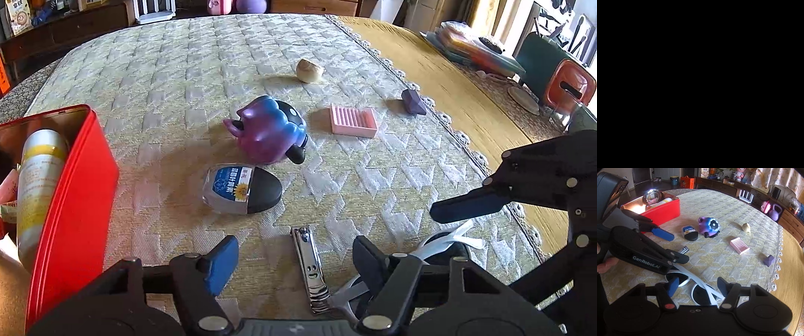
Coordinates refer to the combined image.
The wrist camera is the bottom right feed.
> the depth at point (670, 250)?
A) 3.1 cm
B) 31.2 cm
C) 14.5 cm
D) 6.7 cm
C
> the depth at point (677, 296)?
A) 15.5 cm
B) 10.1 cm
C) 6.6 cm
A
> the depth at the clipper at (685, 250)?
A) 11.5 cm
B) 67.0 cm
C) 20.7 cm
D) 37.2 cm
C
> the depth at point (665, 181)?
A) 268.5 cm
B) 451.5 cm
A
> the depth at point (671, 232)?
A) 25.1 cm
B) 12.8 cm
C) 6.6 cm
A
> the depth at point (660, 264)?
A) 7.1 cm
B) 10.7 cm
B
